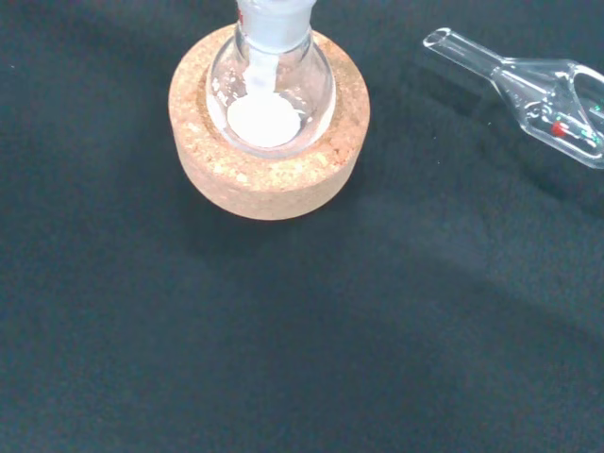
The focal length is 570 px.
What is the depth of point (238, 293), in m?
0.23
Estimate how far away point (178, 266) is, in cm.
22.6
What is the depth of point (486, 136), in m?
0.27
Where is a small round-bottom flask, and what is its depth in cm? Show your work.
Position in the image: (269, 85)
Opposite edges: (207, 78), (333, 78)
Span in the image = 333 - 207 = 126 px
Real span ≈ 4.8 cm
Depth = focal length · real span / span in the image = 570 · 4.8 / 126 = 21.7 cm
